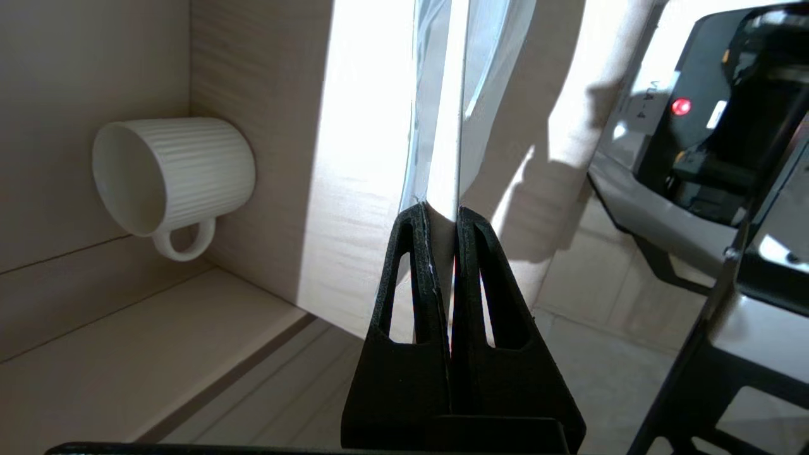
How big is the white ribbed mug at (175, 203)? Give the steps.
True size ≈ 12.2 cm
Edge pixels: (171, 118), (178, 261)
Size in pixels = √((178 - 171)² + (261 - 118)²) = 143 px
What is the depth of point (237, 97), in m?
0.365
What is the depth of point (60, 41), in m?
0.287
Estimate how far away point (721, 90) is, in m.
0.629
